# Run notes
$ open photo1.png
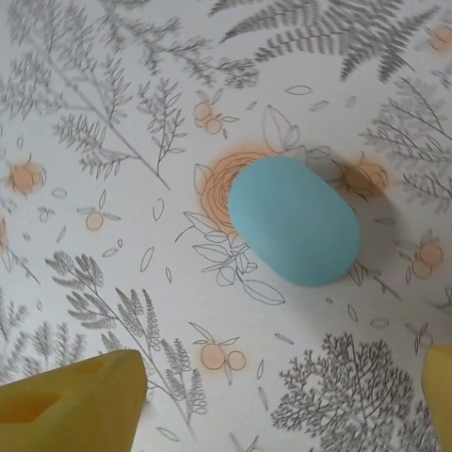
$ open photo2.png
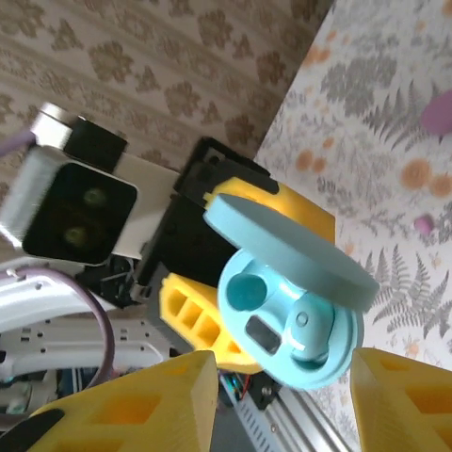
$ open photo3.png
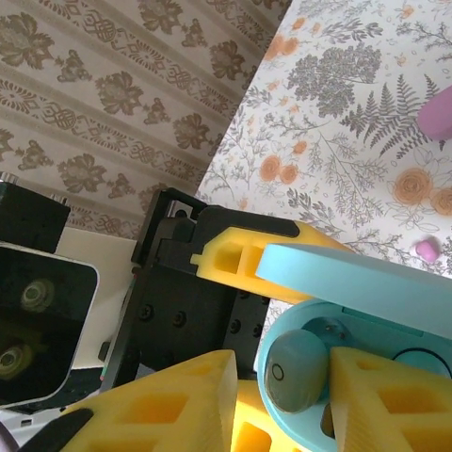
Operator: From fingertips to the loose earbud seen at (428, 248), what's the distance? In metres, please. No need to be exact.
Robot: 0.28
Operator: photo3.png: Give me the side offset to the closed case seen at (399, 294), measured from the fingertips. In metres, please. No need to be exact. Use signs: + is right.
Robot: 0.02
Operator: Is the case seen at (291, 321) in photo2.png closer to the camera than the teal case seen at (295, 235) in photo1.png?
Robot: Yes.
